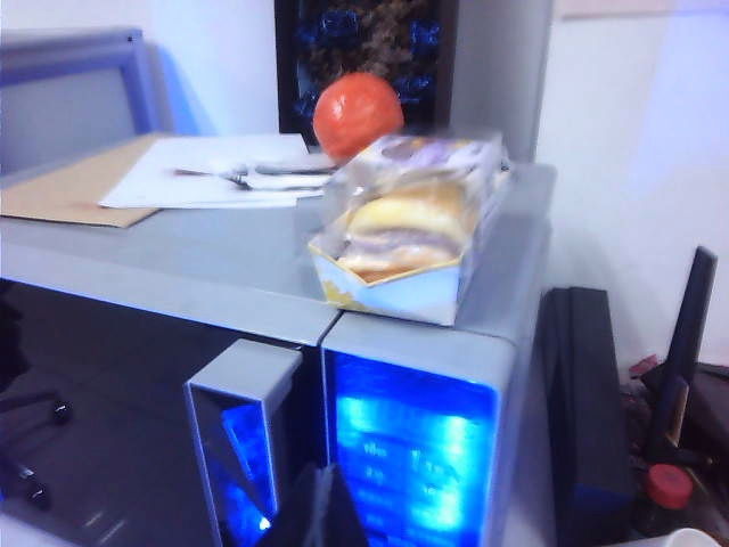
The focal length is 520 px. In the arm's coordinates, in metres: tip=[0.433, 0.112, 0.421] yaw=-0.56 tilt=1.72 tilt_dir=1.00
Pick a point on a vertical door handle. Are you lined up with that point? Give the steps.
Vertical door handle: at (245, 439)
Spot straight below the gripper: below the picture
Error right in the picture ~ -0.046 m
Error up in the picture ~ 0.095 m
Picture right, in the arm's axes = (cos(yaw), sin(yaw)) = (cos(-0.56), sin(-0.56)) = (0.847, -0.531)
Picture up, in the arm's axes = (-sin(yaw), cos(yaw)) = (0.531, 0.847)
Move = error right * picture right + error up * picture up = -0.046 * (0.847, -0.531) + 0.095 * (0.531, 0.847) = (0.011, 0.105) m
Goal = tip + move = (0.433, 0.112) + (0.011, 0.105) = (0.444, 0.217) m
Length of the move = sqrt(0.011**2 + 0.105**2) = 0.106 m
Lined up (within 0.02 m)? 0.106 >= 0.02, so no
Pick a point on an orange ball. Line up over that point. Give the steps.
Orange ball: at (359, 113)
Spot straight below the gripper: below the picture
Error right in the picture ~ -0.006 m
Error up in the picture ~ 0.363 m
Picture right, in the arm's axes = (cos(yaw), sin(yaw)) = (cos(-0.56), sin(-0.56)) = (0.847, -0.531)
Picture up, in the arm's axes = (-sin(yaw), cos(yaw)) = (0.531, 0.847)
Move = error right * picture right + error up * picture up = -0.006 * (0.847, -0.531) + 0.363 * (0.531, 0.847) = (0.188, 0.311) m
Goal = tip + move = (0.433, 0.112) + (0.188, 0.311) = (0.621, 0.423) m
Length of the move = sqrt(0.188**2 + 0.311**2) = 0.363 m
Lined up to begin with (within 0.02 m)? 0.363 >= 0.02, so no
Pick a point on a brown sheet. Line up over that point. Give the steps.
Brown sheet: at (68, 188)
Spot straight below the gripper: below the picture
Error right in the picture ~ -0.227 m
Error up in the picture ~ 0.312 m
Picture right, in the arm's axes = (cos(yaw), sin(yaw)) = (cos(-0.56), sin(-0.56)) = (0.847, -0.531)
Picture up, in the arm's axes = (-sin(yaw), cos(yaw)) = (0.531, 0.847)
Move = error right * picture right + error up * picture up = -0.227 * (0.847, -0.531) + 0.312 * (0.531, 0.847) = (-0.027, 0.385) m
Goal = tip + move = (0.433, 0.112) + (-0.027, 0.385) = (0.406, 0.497) m
Length of the move = sqrt((-0.027)**2 + 0.385**2) = 0.386 m
Lined up to begin with (within 0.02 m)? 0.386 >= 0.02, so no
